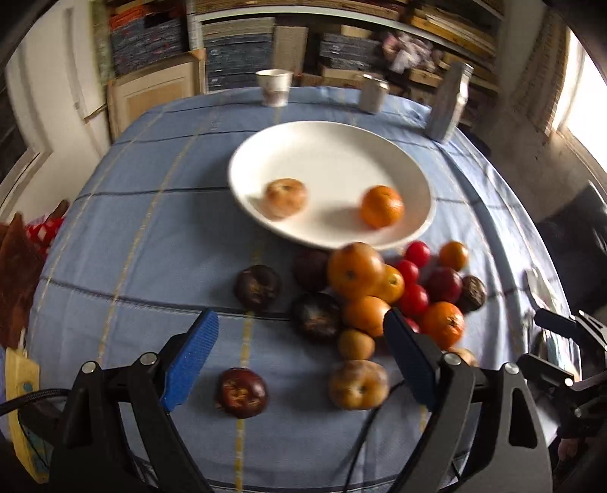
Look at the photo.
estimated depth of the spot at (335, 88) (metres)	0.521
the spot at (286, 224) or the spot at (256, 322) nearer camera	spot at (256, 322)
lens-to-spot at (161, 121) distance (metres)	0.422
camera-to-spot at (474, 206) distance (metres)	0.303
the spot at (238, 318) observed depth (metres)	0.196
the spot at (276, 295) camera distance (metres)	0.197
